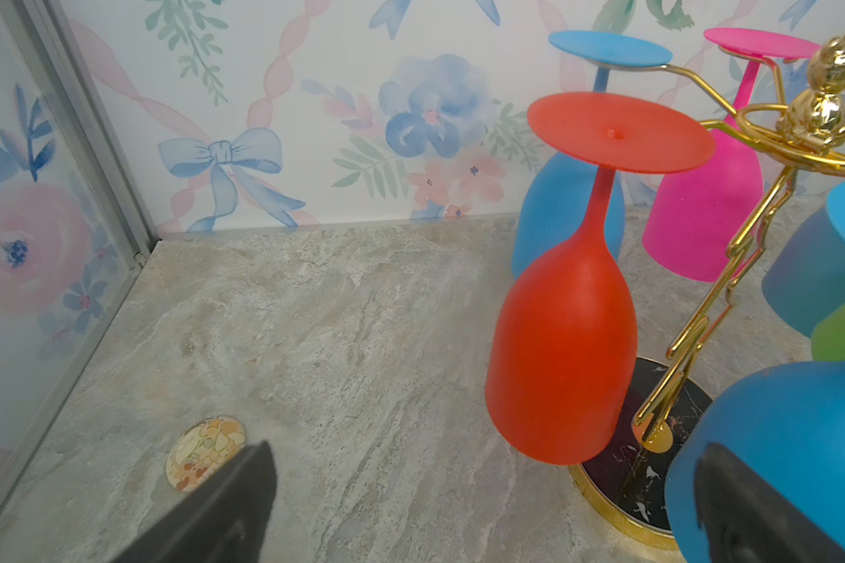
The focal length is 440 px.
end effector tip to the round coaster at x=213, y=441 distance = 14.9 inches
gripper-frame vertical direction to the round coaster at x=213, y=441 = down
